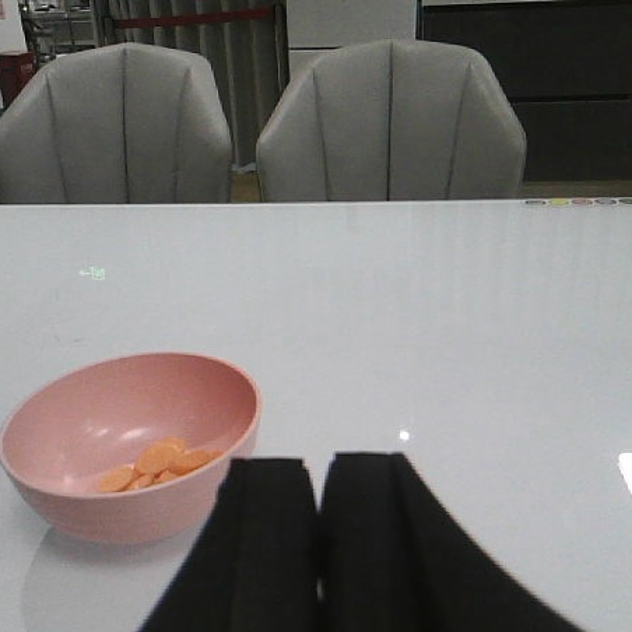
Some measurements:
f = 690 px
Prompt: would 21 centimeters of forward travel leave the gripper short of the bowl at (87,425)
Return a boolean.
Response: true

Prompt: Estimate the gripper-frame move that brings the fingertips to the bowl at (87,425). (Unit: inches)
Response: left: 5 / down: 5 / forward: 10

